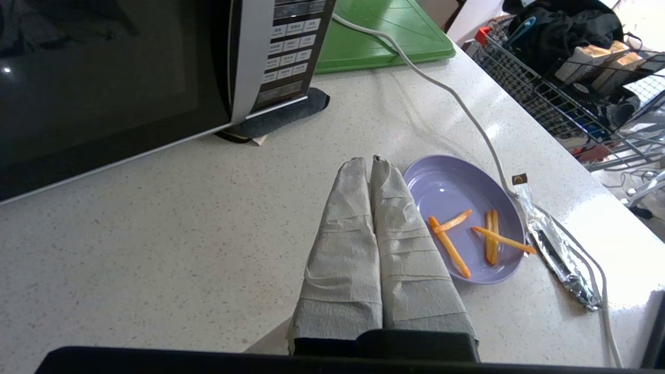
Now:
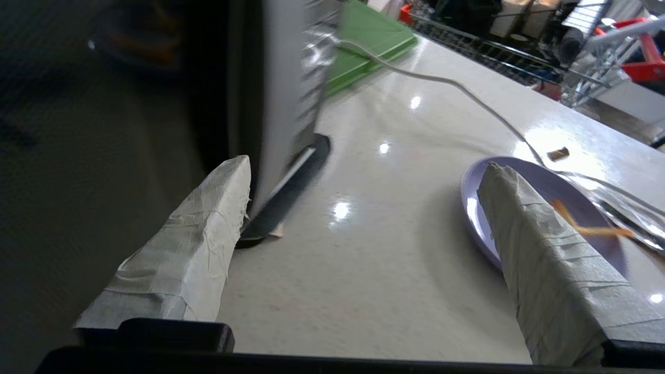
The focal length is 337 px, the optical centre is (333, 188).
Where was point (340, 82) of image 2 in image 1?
[361, 63]
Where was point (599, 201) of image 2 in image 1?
[537, 229]
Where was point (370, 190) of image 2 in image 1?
[342, 144]
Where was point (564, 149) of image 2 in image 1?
[523, 176]
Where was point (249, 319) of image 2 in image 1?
[213, 180]
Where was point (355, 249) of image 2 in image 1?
[307, 174]
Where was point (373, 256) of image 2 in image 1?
[317, 184]
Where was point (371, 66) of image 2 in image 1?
[397, 60]
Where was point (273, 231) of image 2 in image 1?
[256, 139]
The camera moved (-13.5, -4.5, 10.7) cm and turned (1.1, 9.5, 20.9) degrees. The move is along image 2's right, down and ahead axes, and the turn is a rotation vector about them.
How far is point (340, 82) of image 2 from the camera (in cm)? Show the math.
Match in image 1: (361, 63)
Lens distortion: small
Without the rotation = (361, 63) rotated by (-1.1, -9.5, -20.9) degrees = (261, 77)
Parallax in x = 261 - 340 = -79 px
Pixels from centre = 261 - 333 = -72 px
Depth = (focal length * move right - pixels from centre * move ahead) / parallax = (337 * (-13.5) - (-72) * 10.7) / (-79) = (-4549.5 - (-770.4)) / (-79) = -3779.1 / (-79) = 47.8 cm
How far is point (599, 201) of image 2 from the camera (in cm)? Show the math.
Match in image 1: (537, 229)
Lens distortion: small
Without the rotation = (537, 229) rotated by (-1.1, -9.5, -20.9) degrees = (470, 172)
Parallax in x = 470 - 599 = -129 px
Pixels from centre = 470 - 333 = 137 px
Depth = (focal length * move right - pixels from centre * move ahead) / parallax = (337 * (-13.5) - 137 * 10.7) / (-129) = (-4549.5 - 1465.9) / (-129) = -6015.4 / (-129) = 46.6 cm
